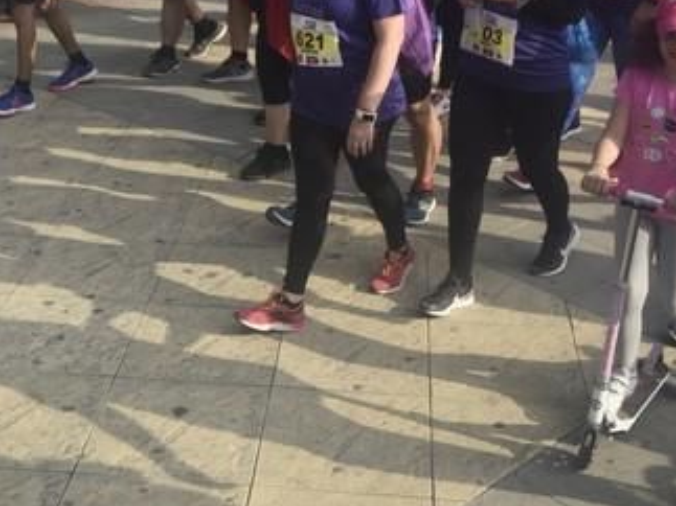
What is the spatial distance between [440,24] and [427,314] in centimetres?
223

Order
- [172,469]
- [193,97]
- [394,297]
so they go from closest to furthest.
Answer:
[172,469], [394,297], [193,97]

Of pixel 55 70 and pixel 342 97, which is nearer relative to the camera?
pixel 342 97

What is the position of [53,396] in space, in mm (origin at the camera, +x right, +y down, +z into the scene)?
(-974, 488, 3936)

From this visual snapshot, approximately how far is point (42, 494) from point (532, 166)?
7.24 feet

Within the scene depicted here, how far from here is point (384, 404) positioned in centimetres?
395

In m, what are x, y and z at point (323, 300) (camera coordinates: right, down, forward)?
(-0.06, 0.19, 4.60)

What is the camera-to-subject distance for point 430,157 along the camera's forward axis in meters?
5.20

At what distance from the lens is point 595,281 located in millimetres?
4784

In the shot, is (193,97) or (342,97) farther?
(193,97)

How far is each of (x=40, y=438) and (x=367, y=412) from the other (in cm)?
107

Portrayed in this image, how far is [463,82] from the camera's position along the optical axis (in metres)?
4.35

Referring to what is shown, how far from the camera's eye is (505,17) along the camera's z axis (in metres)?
4.12

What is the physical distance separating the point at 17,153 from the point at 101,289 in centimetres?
164

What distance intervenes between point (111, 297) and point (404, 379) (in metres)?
1.26

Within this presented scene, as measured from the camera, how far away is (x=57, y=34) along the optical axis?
6590 millimetres

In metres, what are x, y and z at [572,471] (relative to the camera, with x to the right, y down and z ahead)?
(0.72, 0.67, 3.61)

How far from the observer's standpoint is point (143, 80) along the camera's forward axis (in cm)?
710

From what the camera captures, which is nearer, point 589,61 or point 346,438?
point 346,438

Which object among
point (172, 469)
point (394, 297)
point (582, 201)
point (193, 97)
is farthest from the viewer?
point (193, 97)

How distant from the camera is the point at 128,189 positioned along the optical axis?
5561 mm

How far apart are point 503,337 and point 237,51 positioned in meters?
3.36

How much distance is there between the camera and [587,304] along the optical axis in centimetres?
460
